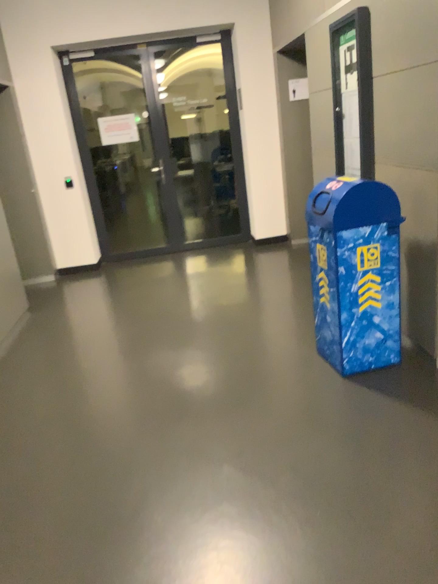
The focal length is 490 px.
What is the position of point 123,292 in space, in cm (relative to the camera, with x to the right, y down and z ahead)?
(-96, 6, 493)

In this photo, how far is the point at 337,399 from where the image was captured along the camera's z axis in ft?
8.61

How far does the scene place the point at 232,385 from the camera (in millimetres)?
2879

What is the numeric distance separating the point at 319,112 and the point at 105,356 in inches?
97.6

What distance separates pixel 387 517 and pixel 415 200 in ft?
5.35

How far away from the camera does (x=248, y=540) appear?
5.86ft

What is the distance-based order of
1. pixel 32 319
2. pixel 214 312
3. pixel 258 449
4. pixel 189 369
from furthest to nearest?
pixel 32 319 → pixel 214 312 → pixel 189 369 → pixel 258 449

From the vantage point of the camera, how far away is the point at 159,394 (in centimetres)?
286

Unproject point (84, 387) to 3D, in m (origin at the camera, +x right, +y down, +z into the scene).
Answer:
(-0.83, 0.64, 3.05)

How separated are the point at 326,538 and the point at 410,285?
147 centimetres

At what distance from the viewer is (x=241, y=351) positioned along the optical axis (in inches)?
130

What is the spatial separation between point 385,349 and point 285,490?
1.08 m

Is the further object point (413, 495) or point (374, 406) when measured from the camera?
point (374, 406)

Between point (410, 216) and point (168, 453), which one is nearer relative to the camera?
point (168, 453)

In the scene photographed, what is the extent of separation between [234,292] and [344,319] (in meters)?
1.88

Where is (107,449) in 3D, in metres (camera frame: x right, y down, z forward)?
(-0.55, 0.81, 2.41)

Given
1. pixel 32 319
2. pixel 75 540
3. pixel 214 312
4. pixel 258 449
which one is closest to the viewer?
pixel 75 540

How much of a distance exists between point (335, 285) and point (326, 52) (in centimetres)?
192

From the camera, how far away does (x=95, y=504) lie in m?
2.06

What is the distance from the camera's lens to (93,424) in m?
2.64

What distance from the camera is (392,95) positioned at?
2.66m

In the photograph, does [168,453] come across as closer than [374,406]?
Yes

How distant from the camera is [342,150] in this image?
355 centimetres
